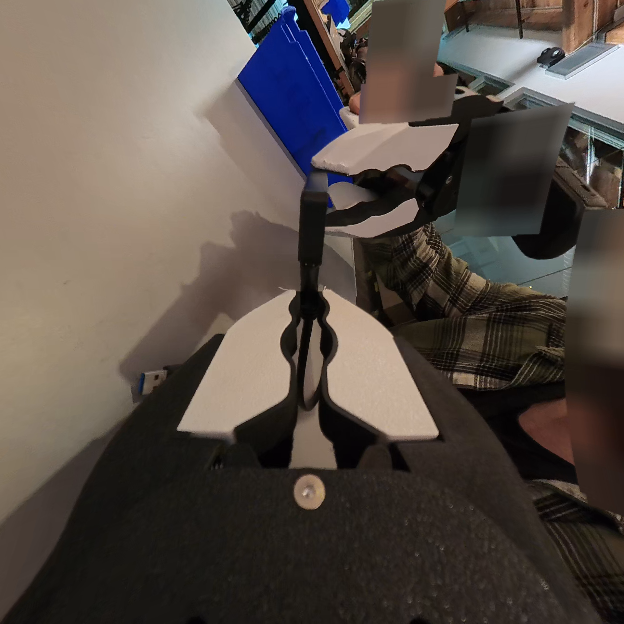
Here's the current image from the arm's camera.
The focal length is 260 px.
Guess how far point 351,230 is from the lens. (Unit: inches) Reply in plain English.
The estimated depth of point 351,230 from the camera is 7.3in.
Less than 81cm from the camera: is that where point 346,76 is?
no
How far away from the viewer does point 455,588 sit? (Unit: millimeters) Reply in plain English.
Along the camera's viewing axis, point 455,588 is 39mm out.
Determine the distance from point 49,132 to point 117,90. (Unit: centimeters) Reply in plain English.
A straight line from point 49,132 to point 117,90 would be 8.5cm long.
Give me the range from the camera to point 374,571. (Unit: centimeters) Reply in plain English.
Along the camera's viewing axis, point 374,571 is 4.1cm out.
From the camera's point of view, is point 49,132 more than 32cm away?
no
